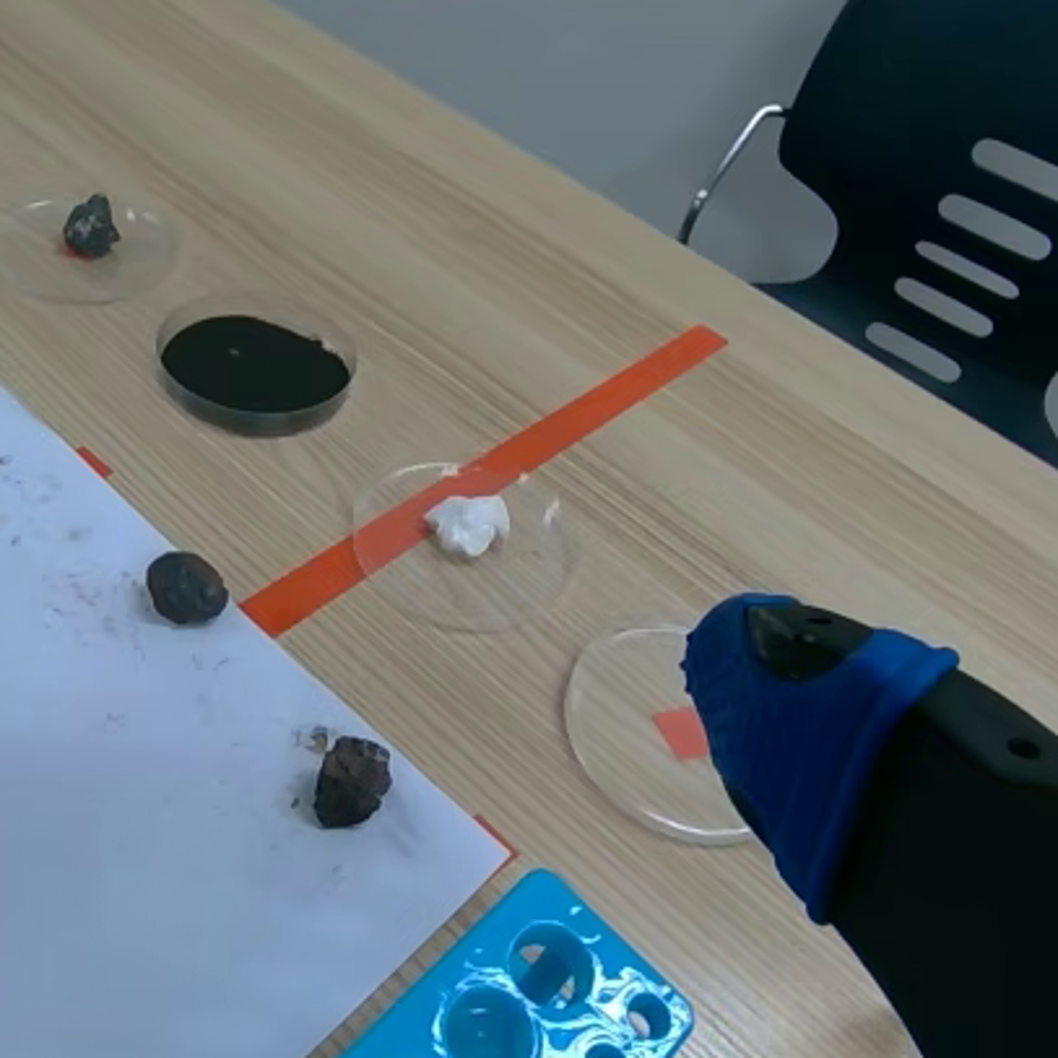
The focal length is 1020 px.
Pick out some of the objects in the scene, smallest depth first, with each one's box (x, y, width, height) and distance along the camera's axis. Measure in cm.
1. dark rock: [315, 736, 78, 93]; 31.5 cm
2. dark rock: [146, 551, 83, 73]; 35.4 cm
3. clear petri dish: [564, 624, 190, 223]; 37.2 cm
4. white crumpled lump: [426, 497, 84, 62]; 40.5 cm
5. clear petri dish: [351, 463, 223, 169]; 41.2 cm
6. black powder: [161, 315, 190, 101]; 45.7 cm
7. clear petri dish: [156, 291, 203, 146]; 45.8 cm
8. dark rock: [62, 192, 58, 68]; 48.4 cm

